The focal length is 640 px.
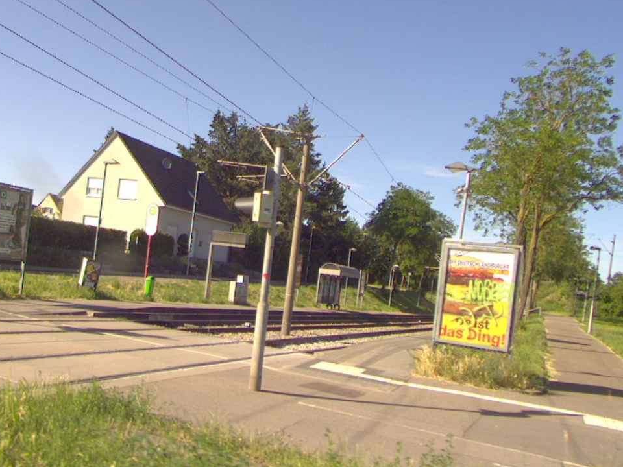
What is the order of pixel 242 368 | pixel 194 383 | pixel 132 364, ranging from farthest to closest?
pixel 242 368
pixel 132 364
pixel 194 383

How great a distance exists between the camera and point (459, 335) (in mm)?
13117

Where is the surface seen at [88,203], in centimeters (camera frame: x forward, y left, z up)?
(4775, 1728, 227)

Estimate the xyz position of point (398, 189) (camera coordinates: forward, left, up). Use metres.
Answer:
(75.47, -9.36, 4.63)

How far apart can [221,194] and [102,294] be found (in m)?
48.1

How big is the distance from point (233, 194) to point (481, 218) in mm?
33302

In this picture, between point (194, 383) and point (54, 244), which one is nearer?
point (194, 383)

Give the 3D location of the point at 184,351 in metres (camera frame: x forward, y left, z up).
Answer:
(12.34, 2.50, -2.24)

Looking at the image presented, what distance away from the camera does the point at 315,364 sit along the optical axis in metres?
13.0

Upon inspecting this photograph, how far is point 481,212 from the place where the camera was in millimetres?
40225

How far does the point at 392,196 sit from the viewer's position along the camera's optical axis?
2911 inches

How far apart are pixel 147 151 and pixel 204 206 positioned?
6421 millimetres

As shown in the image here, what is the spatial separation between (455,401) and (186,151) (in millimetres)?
65401

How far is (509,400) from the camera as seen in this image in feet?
38.4

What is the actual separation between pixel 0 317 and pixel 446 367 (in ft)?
31.2

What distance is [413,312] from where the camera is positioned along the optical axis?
75.6m

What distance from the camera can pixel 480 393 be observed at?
1205 cm

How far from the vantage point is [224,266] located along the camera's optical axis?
5331cm

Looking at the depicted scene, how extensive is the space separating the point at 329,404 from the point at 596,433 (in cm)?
385

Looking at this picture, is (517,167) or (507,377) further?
(517,167)

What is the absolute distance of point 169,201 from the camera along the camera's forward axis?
153 ft

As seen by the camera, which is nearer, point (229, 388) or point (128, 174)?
point (229, 388)

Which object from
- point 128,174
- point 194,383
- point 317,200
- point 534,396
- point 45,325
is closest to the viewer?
point 194,383
